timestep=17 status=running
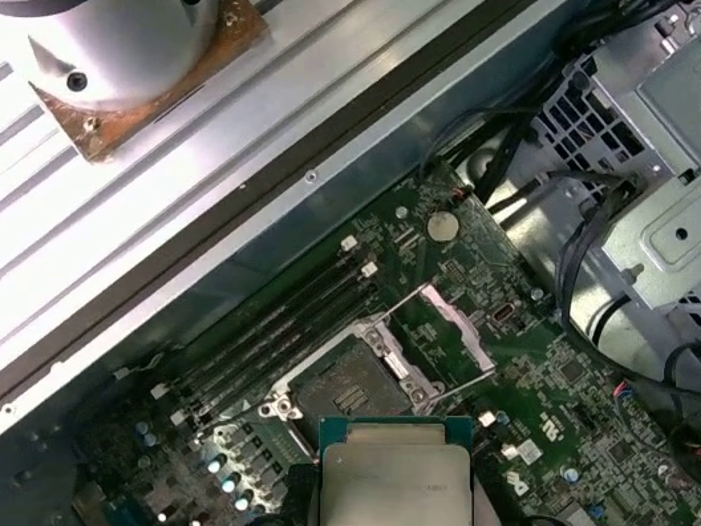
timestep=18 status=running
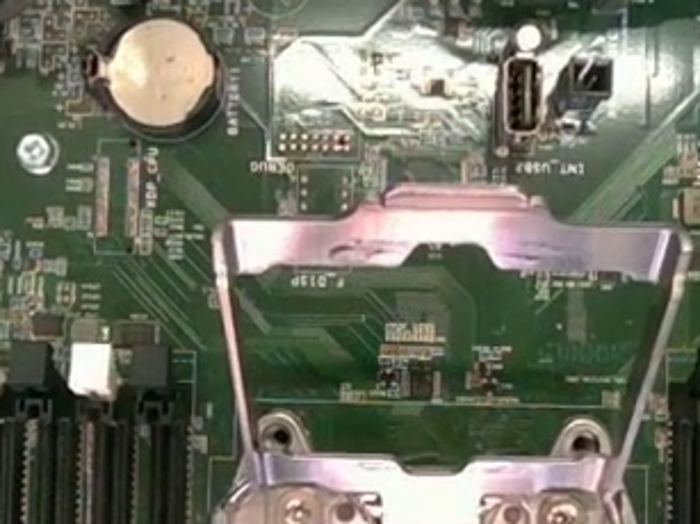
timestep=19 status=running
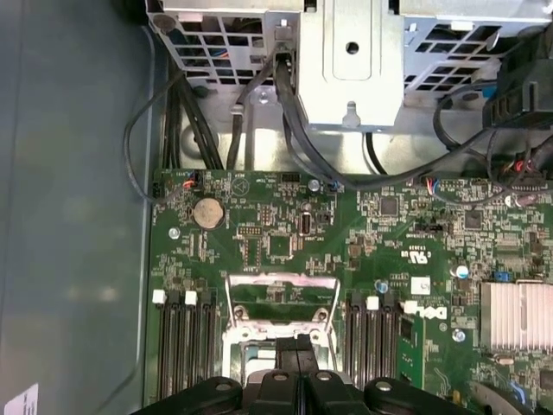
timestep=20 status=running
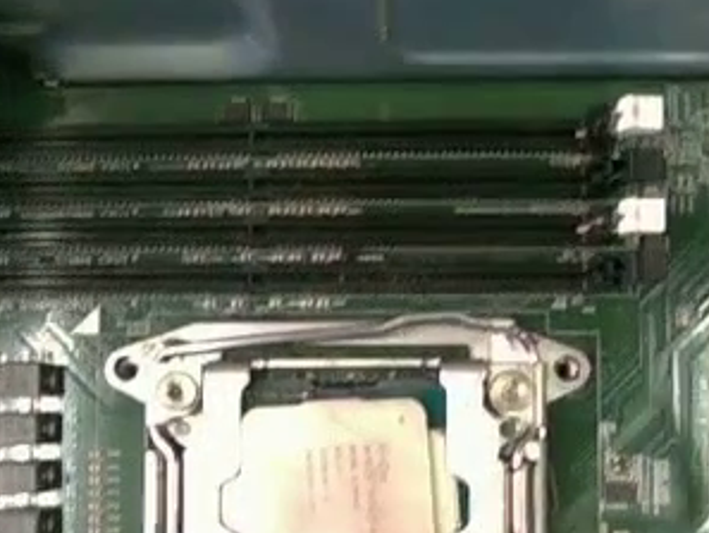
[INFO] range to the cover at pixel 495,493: 0.189 metres.
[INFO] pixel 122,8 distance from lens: 0.190 metres.
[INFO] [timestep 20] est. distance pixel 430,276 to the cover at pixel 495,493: 0.047 metres.
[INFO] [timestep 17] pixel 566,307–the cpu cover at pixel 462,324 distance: 0.070 metres.
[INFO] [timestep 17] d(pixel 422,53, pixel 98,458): 0.307 metres.
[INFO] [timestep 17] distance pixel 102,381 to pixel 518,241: 0.267 metres.
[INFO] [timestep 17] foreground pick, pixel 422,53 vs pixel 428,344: Pixel 422,53.
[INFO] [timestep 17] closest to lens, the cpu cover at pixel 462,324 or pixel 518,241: The cpu cover at pixel 462,324.
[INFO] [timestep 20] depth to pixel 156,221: 0.206 metres.
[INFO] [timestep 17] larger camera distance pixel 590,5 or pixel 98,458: Pixel 98,458.
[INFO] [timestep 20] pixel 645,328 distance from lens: 0.201 metres.
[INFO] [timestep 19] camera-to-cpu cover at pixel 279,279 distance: 0.232 metres.
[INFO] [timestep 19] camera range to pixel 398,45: 0.157 metres.
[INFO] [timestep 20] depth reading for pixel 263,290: 0.202 metres.
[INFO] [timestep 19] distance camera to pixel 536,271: 0.230 metres.
